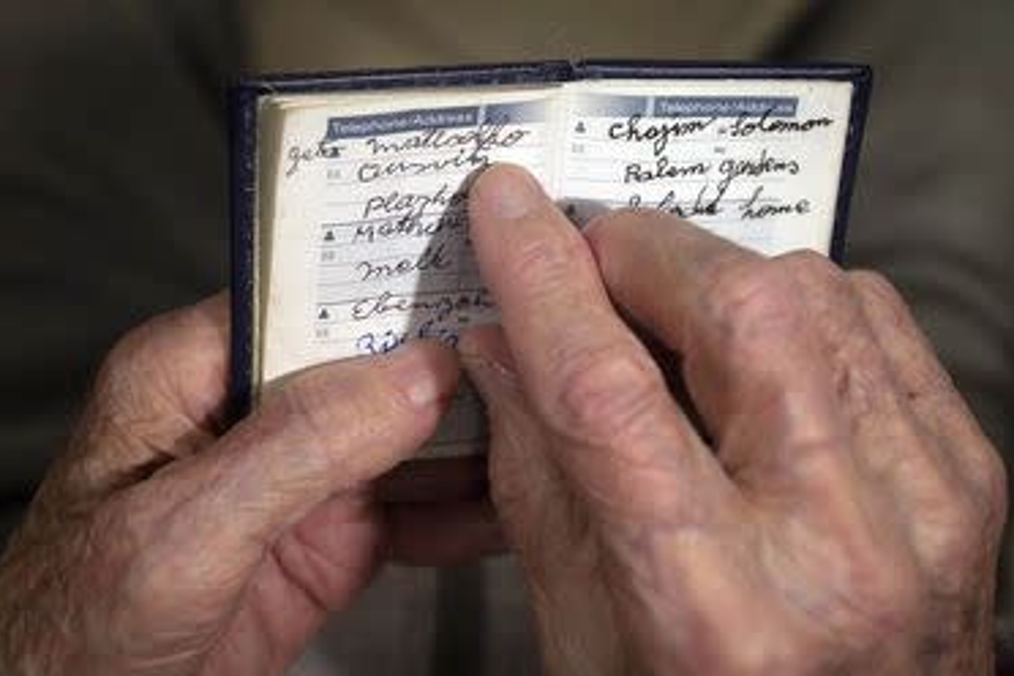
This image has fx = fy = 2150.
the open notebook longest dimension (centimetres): 13.3
